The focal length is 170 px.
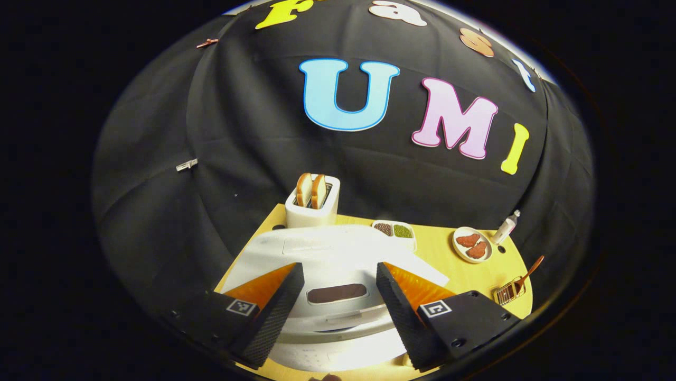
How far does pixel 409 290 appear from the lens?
0.312ft

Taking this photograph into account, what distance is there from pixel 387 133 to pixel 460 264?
576 mm

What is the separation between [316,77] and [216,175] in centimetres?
60.6

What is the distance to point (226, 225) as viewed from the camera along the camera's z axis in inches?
28.34

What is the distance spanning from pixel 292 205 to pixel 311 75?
0.473 m

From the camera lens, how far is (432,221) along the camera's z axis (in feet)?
2.273

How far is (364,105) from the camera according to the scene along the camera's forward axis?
46.7 centimetres

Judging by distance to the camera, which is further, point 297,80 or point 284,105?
point 284,105

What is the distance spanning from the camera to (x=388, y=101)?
0.448 metres

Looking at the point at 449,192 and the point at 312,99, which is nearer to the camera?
the point at 312,99

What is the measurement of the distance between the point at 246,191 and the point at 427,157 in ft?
2.530

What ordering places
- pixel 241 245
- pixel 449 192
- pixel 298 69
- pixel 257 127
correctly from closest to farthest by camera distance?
pixel 298 69, pixel 257 127, pixel 449 192, pixel 241 245

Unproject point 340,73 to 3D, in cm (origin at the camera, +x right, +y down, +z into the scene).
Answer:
(0.9, -43.5, 40.8)

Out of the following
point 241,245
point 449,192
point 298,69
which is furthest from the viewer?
point 241,245

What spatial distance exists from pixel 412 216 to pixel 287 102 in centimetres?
71.7

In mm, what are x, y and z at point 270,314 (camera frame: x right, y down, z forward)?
(-38, 78, 67)

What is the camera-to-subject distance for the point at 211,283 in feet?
2.060

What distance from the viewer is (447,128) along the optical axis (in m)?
0.461

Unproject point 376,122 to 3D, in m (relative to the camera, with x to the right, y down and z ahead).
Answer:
(0.125, -0.266, 0.496)

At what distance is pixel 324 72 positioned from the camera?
410mm

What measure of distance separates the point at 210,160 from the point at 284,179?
0.358m

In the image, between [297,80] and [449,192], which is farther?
[449,192]

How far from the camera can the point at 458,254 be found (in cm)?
46.6
